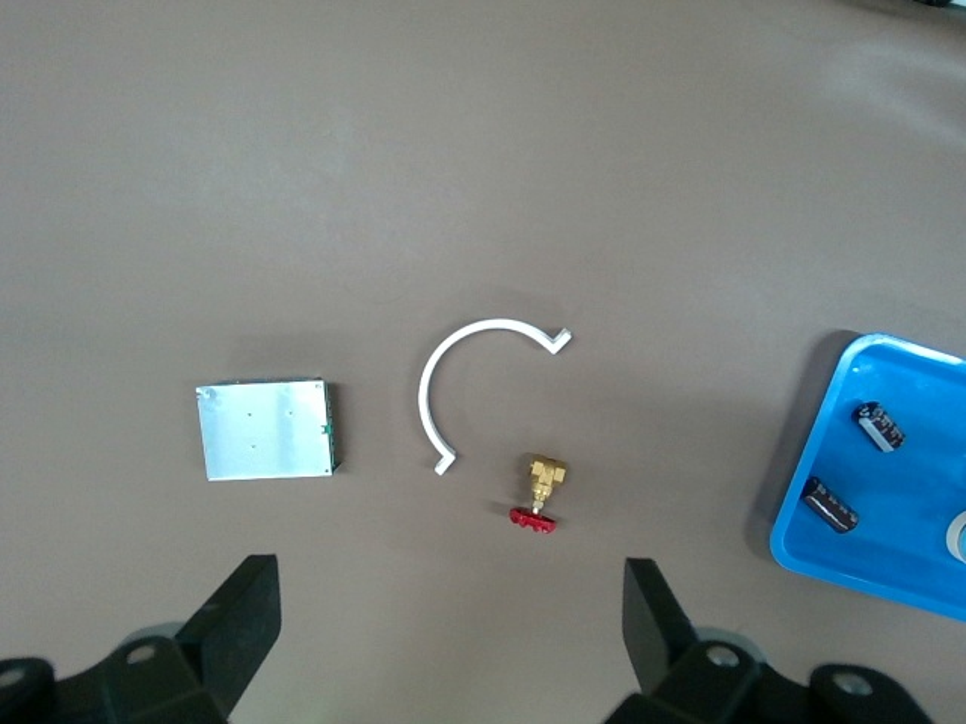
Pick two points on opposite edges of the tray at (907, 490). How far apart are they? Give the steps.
True span ≈ 26.4 cm
Opposite edges: (863, 592), (933, 349)
Apparent span = sqrt((933 - 863)^2 + (592 - 349)^2) = 253 px
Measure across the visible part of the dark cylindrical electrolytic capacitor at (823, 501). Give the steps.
True span ≈ 6.9 cm
Opposite edges: (805, 484), (852, 529)
Apparent span = sqrt((852 - 805)^2 + (529 - 484)^2) = 65 px
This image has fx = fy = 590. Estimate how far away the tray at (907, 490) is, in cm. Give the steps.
Distance from the camera = focal length * true span / apparent span = 590 * 26.4 / 253 = 61.6 cm
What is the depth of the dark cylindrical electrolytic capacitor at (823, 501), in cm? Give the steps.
Distance from the camera = focal length * true span / apparent span = 590 * 6.9 / 65 = 62.6 cm
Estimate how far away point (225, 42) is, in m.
0.569
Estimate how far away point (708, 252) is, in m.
0.597
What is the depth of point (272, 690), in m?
0.671
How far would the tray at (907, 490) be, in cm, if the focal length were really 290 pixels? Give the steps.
Distance from the camera = focal length * true span / apparent span = 290 * 26.4 / 253 = 30.3 cm
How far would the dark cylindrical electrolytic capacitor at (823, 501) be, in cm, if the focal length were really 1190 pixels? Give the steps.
Distance from the camera = focal length * true span / apparent span = 1190 * 6.9 / 65 = 126.3 cm
